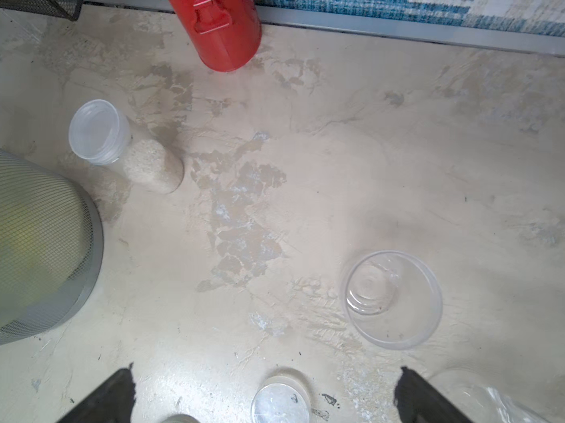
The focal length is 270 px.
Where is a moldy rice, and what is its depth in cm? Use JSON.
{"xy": [152, 165], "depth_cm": 30.0}
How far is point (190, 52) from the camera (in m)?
0.379
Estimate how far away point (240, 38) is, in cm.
32.5
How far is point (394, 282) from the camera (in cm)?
29.2
